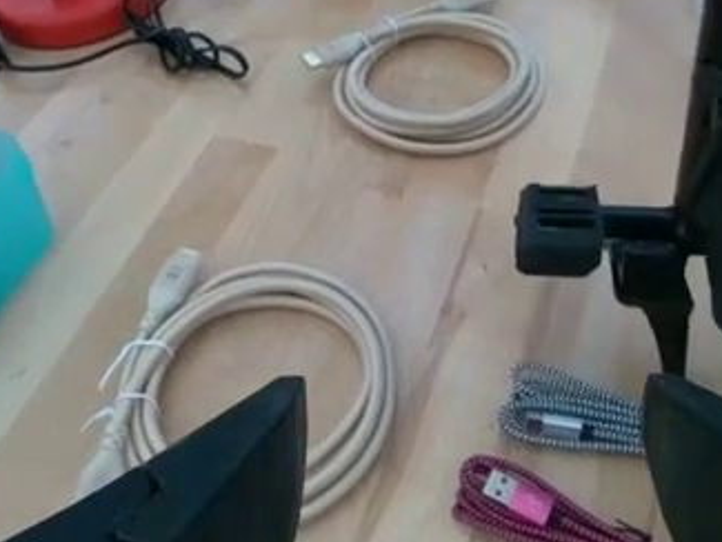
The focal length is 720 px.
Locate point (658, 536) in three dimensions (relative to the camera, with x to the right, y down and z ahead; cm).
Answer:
(12.6, 11.3, 29.6)

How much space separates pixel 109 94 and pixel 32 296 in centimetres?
18.3

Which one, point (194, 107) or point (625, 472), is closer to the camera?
point (625, 472)

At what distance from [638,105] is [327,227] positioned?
222 millimetres

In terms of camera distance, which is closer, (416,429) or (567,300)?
(416,429)

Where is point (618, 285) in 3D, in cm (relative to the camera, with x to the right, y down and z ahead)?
(10.7, 0.6, 29.2)

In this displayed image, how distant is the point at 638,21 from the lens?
52.1 cm

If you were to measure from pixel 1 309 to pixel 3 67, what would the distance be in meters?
0.24

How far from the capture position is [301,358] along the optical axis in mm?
375

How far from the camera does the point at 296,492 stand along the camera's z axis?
0.327ft

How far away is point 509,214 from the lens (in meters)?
0.42

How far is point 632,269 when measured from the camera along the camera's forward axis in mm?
286

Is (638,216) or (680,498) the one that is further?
(638,216)

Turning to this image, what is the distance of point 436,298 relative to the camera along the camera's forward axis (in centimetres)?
38.7

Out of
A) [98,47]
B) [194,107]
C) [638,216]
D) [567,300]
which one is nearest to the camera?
[638,216]

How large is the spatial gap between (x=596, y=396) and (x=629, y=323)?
0.171 ft

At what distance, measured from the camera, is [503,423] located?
336 mm

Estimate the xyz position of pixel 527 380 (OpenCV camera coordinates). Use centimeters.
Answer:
(8.2, 5.4, 34.6)

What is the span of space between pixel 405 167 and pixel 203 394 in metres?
0.19

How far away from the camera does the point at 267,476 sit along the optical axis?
87 millimetres

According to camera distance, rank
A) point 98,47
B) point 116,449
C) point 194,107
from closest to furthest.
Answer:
point 116,449 → point 194,107 → point 98,47

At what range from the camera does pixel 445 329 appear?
0.37m

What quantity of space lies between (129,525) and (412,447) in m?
0.28
